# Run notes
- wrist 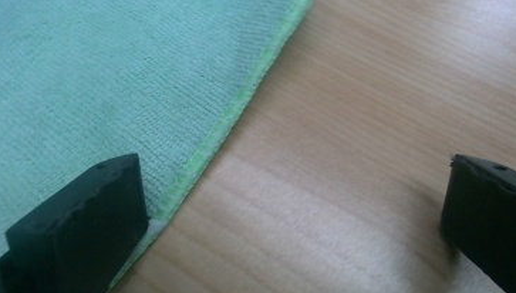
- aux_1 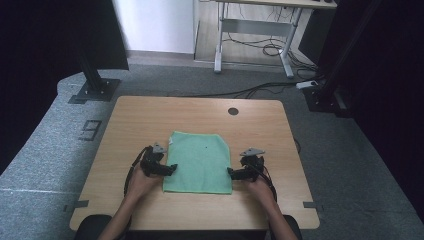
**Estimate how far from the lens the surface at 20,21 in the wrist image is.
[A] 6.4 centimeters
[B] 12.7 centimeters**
B

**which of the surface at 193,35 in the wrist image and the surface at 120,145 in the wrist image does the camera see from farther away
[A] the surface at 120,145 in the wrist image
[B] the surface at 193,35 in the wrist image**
B

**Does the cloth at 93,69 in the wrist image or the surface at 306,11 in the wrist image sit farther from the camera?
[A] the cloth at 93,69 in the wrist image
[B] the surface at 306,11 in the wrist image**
B

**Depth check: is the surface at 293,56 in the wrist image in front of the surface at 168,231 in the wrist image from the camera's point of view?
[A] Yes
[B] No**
B

